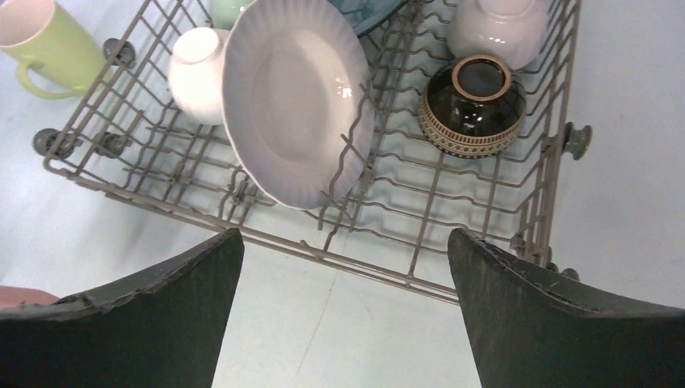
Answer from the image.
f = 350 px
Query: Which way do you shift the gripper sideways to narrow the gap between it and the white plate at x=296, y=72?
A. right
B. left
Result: B.
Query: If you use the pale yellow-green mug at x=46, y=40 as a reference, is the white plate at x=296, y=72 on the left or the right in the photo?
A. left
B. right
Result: B.
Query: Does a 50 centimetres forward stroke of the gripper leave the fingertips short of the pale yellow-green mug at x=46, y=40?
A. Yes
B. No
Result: B.
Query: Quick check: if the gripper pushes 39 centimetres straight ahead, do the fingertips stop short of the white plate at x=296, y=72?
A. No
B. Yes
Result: A.
